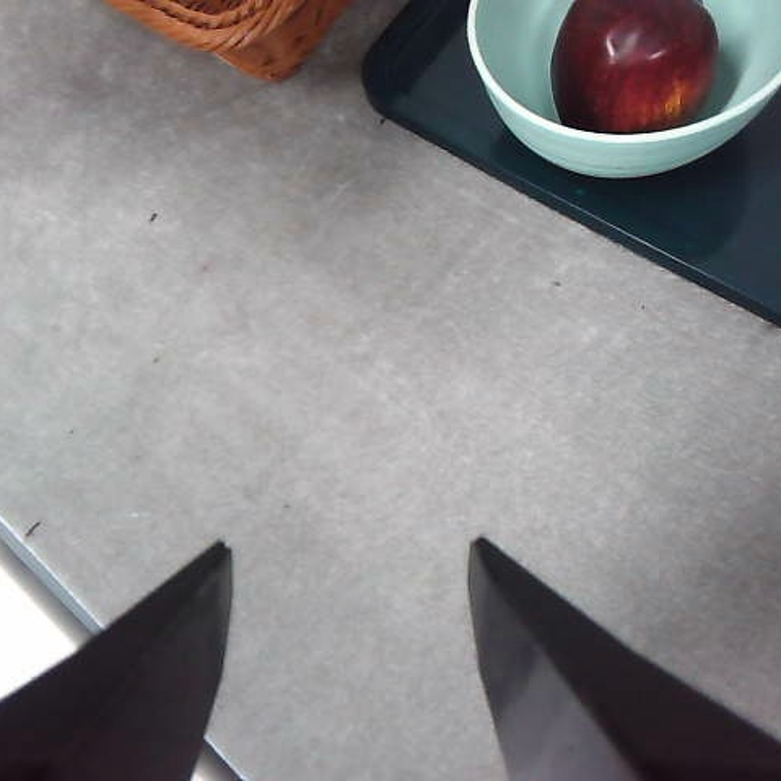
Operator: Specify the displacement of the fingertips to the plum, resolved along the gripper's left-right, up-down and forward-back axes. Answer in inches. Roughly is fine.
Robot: 4 inches right / 3 inches up / 7 inches forward
